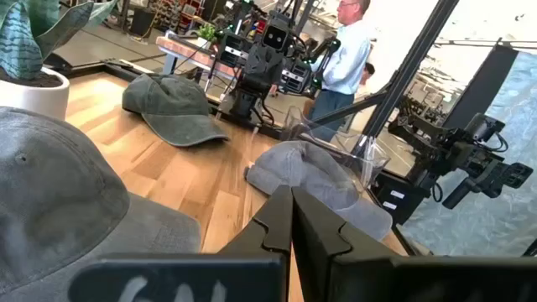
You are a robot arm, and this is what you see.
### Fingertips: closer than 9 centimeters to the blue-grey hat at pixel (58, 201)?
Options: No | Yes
No

